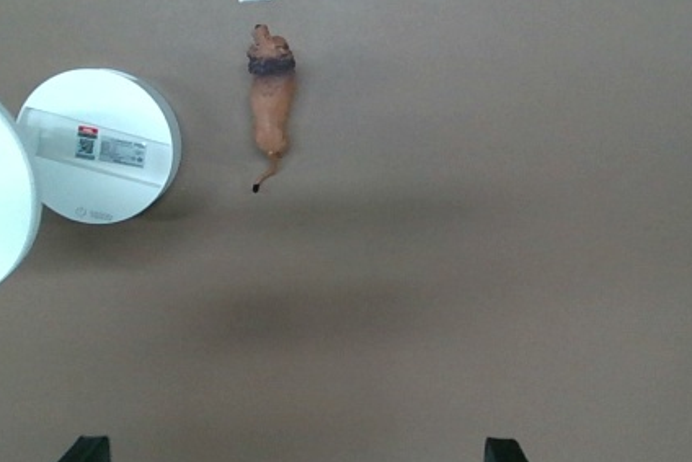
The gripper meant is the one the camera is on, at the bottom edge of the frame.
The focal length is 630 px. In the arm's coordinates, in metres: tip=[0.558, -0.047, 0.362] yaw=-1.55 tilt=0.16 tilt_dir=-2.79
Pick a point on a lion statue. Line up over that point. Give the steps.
Lion statue: at (271, 110)
Where the gripper would land: (303, 185)
Error right in the picture: about -0.021 m
Error up in the picture: about 0.065 m
Picture right, in the arm's axes = (cos(yaw), sin(yaw)) = (cos(-1.55), sin(-1.55)) = (0.021, -1.000)
Picture up, in the arm's axes = (-sin(yaw), cos(yaw)) = (1.000, 0.021)
Move = error right * picture right + error up * picture up = -0.021 * (0.021, -1.000) + 0.065 * (1.000, 0.021) = (0.065, 0.022) m
New position = tip + move = (0.558, -0.047) + (0.065, 0.022) = (0.623, -0.025) m
Length of the move = sqrt(0.065^2 + 0.022^2) = 0.069 m
Lined up already (within 0.02 m)? 0.069 >= 0.02, so no
